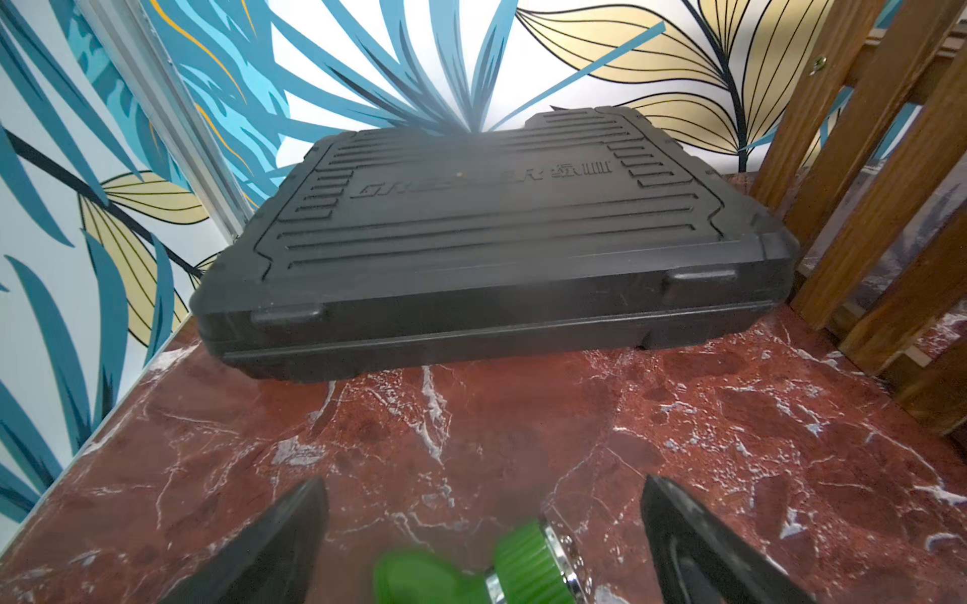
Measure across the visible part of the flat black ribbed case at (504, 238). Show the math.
True span ≈ 34.5 cm
Endpoints: (210, 267), (771, 213)
Span in pixels = √((771 − 210)² + (267 − 213)²) = 564 px
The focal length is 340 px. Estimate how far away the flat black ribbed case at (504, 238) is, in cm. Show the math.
Distance = focal length × true span ÷ span in pixels = 340 × 34.5 ÷ 564 = 20.8 cm
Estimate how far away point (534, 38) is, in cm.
35.2
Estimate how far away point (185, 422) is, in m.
0.224
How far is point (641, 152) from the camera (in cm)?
28.6
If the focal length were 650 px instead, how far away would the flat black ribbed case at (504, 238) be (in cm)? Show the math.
Distance = focal length × true span ÷ span in pixels = 650 × 34.5 ÷ 564 = 39.8 cm
